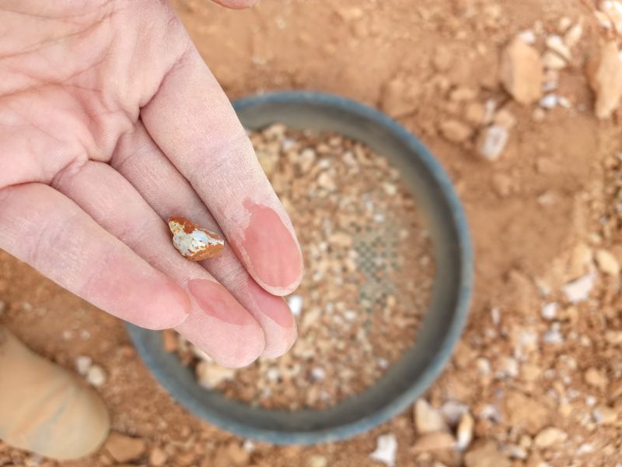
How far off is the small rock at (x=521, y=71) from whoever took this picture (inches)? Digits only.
37.1

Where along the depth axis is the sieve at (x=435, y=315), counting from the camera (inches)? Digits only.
35.7

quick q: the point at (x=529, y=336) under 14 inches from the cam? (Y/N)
N

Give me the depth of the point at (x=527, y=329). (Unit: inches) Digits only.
35.9

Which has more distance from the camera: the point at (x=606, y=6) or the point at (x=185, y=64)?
point at (x=606, y=6)

